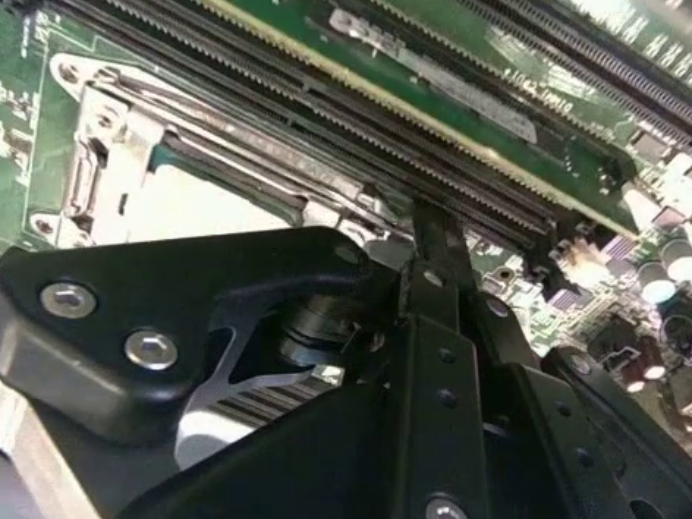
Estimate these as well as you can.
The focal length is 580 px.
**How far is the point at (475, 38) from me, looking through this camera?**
0.13 meters.

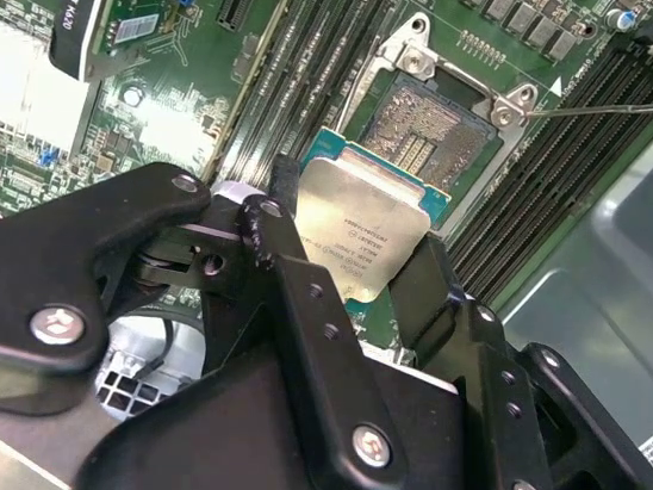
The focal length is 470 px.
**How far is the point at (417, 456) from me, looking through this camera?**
0.07 meters.

